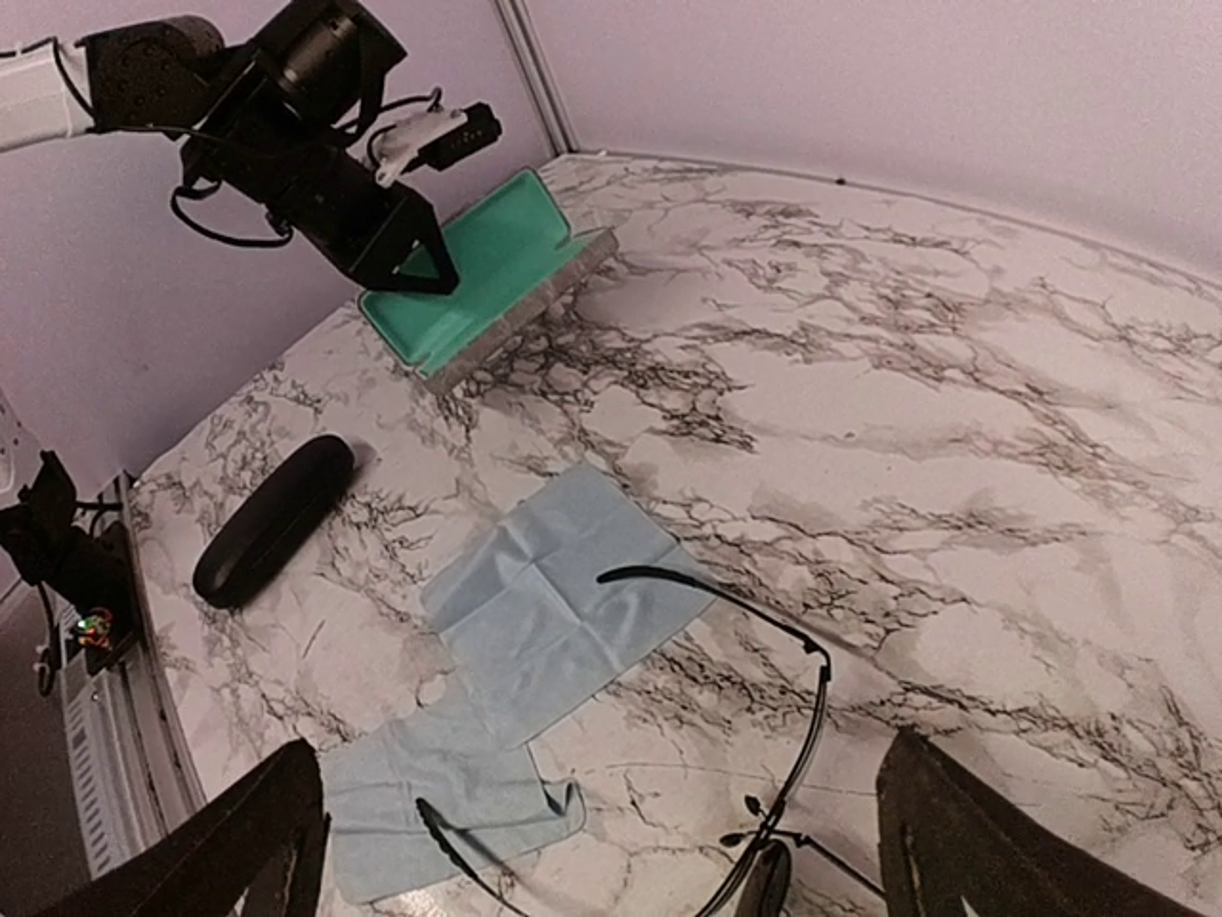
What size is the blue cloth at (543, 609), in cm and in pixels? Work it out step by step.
True span ≈ 13.3 cm
Opposite edges: (459, 672), (657, 525)
Apparent span = √((657 − 459)² + (672 − 525)²) = 247 px
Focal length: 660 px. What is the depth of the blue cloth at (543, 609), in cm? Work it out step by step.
Depth = focal length × true span / apparent span = 660 × 13.3 / 247 = 35.5 cm
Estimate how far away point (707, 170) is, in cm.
66.4
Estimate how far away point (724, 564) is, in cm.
32.7
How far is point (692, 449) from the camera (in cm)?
39.0
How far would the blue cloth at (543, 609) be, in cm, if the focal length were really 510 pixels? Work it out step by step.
Depth = focal length × true span / apparent span = 510 × 13.3 / 247 = 27.5 cm
